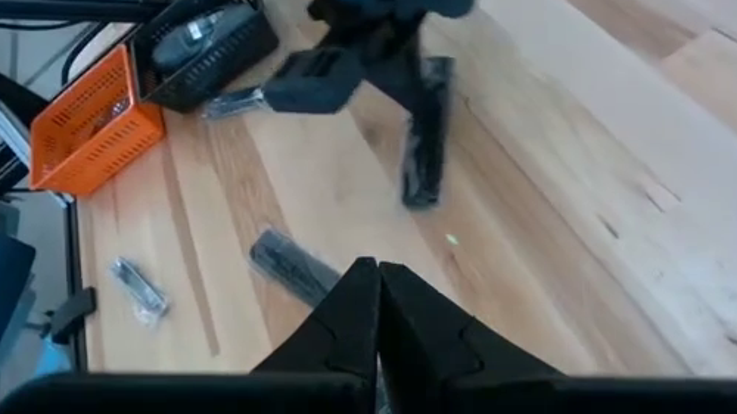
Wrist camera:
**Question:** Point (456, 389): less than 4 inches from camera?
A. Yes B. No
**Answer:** A

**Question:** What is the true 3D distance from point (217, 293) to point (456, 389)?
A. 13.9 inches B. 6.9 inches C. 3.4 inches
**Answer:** A

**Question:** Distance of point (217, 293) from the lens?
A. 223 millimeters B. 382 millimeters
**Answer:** B

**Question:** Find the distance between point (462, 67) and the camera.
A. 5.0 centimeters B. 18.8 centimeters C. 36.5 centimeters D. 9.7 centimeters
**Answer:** C

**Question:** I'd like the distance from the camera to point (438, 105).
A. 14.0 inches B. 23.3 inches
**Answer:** A

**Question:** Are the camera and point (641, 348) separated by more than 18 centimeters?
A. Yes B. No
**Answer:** A

